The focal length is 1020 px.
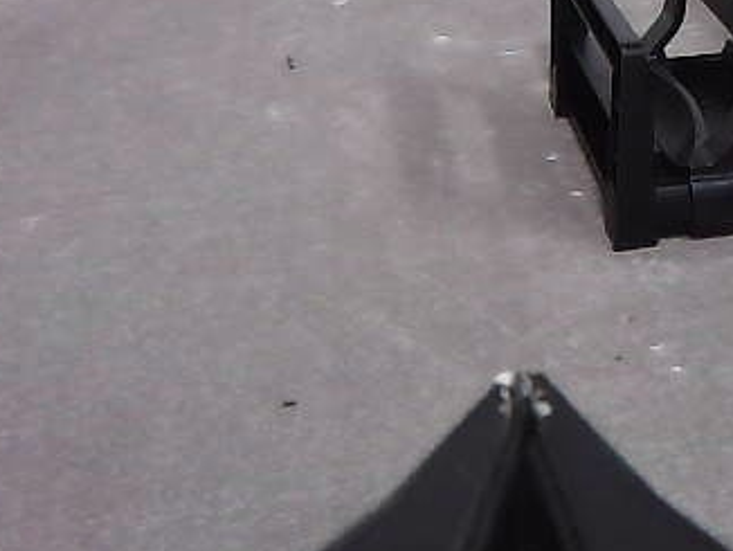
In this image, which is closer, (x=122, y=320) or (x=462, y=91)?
(x=122, y=320)

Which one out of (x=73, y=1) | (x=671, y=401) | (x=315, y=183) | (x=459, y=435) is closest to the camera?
(x=459, y=435)

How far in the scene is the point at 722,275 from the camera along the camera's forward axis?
0.34m

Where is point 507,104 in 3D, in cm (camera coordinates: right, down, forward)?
(6.4, -7.8, 46.1)

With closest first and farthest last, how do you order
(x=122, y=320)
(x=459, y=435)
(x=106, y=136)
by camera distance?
(x=459, y=435), (x=122, y=320), (x=106, y=136)

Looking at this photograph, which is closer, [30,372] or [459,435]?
[459,435]

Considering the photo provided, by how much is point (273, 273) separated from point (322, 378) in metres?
0.06

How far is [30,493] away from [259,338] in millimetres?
79

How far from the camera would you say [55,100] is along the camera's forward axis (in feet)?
1.64

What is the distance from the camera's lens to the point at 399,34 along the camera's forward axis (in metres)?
0.54

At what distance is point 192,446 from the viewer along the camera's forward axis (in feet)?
1.00

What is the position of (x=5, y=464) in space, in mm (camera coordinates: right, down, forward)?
(-98, 52, 307)

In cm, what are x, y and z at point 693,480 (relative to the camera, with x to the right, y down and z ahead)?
(8.8, 5.6, 27.1)

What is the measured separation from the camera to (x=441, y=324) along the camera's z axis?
33.6cm

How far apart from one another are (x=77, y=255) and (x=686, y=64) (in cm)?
25.8

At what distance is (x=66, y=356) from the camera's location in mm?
343

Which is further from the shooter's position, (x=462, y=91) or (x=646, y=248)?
(x=462, y=91)

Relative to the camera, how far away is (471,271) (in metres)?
0.36

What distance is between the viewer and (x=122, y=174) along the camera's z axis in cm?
43.7

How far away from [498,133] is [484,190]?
0.05 m

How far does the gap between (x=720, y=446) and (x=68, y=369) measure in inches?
7.83

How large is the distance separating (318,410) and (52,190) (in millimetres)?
179

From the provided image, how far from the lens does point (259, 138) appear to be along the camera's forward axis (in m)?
0.45
